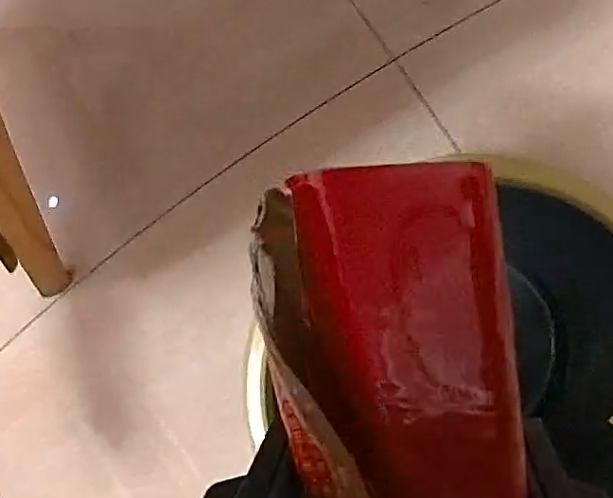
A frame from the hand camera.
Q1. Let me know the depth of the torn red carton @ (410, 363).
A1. 90 millimeters

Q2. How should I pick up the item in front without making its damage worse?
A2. Hold it gently by its intact sides, keeping away from the ragged open edge.

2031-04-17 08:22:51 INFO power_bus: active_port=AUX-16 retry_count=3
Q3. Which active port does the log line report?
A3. The log line reports AUX-16 as the active port.

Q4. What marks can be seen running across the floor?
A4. Thin dark lines cross the pale floor like the joints between tiles.

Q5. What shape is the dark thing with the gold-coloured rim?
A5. Round, like a disc

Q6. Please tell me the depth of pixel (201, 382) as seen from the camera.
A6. 592 millimeters

